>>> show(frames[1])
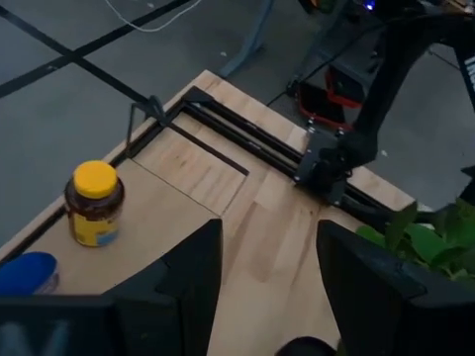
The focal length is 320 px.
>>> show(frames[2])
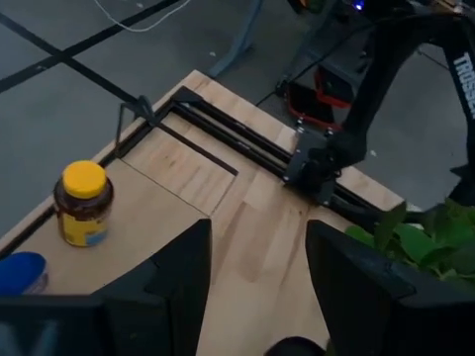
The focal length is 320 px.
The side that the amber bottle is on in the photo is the left.
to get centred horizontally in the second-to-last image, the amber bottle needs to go right.
